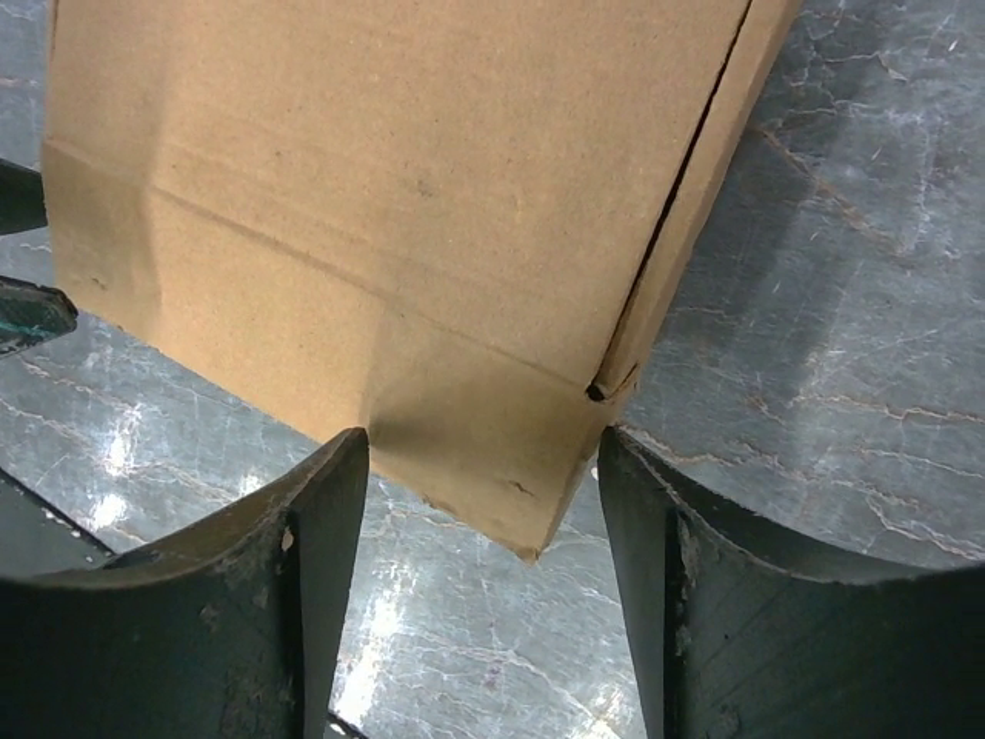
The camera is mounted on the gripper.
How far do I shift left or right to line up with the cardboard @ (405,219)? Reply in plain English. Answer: Close to 1.6 centimeters to the left.
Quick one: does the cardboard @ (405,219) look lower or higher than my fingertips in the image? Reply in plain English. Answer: The cardboard @ (405,219) is higher in the image.
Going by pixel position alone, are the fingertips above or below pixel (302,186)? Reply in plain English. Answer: The fingertips appear below pixel (302,186) in the 2D image.
